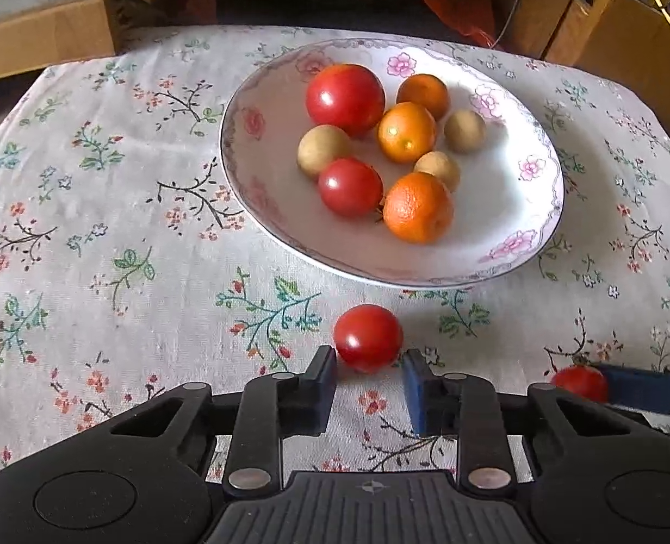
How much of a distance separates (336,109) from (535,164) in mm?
118

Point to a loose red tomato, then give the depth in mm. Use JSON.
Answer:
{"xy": [368, 337], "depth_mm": 151}

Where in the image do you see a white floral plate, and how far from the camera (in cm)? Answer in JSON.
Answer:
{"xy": [528, 202], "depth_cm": 20.0}

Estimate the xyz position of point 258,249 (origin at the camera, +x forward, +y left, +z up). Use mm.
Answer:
(195, 37, 11)

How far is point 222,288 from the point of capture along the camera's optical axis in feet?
0.60

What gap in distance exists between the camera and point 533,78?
0.969ft

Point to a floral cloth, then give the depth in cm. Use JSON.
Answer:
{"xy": [101, 235], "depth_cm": 18.7}

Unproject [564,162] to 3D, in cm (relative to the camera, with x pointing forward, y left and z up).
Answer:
(25.0, -16.2, 7.9)

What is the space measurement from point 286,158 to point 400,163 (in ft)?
0.21

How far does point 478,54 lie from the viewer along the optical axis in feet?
0.99

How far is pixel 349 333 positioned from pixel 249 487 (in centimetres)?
9.5

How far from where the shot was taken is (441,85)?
222mm

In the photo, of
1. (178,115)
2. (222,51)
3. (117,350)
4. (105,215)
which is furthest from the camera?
(222,51)

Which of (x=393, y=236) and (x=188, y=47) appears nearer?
(x=393, y=236)

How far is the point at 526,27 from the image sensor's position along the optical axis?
38.7 centimetres

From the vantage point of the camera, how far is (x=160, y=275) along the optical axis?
0.18 metres

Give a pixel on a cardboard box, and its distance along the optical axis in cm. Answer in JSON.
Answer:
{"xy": [662, 56], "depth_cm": 27.2}

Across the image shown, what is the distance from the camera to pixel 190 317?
17.4cm

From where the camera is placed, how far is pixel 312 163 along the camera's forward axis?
193 mm

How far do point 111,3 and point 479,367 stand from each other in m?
0.35

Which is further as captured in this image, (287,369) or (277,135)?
(277,135)
